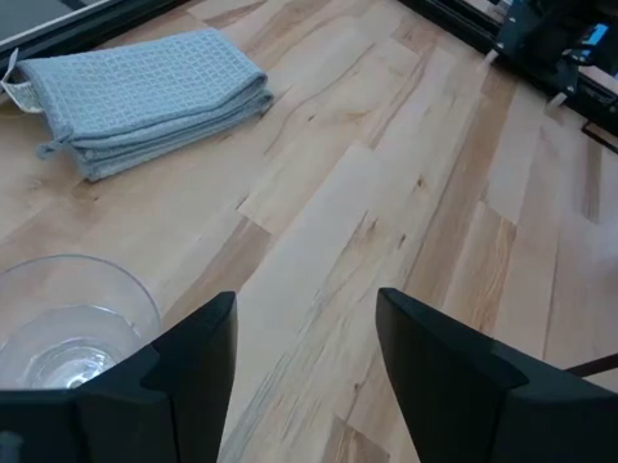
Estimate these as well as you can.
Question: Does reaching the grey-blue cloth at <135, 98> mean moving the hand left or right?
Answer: left

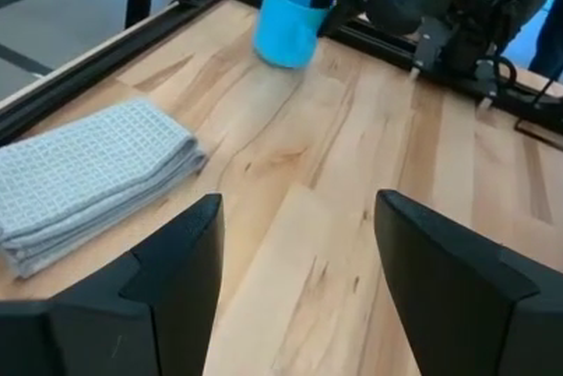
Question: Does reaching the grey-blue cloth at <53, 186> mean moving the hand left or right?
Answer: left

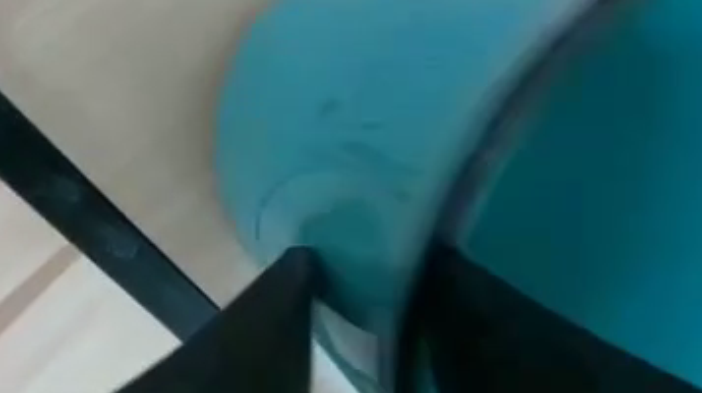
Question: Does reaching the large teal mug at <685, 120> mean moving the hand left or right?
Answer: right

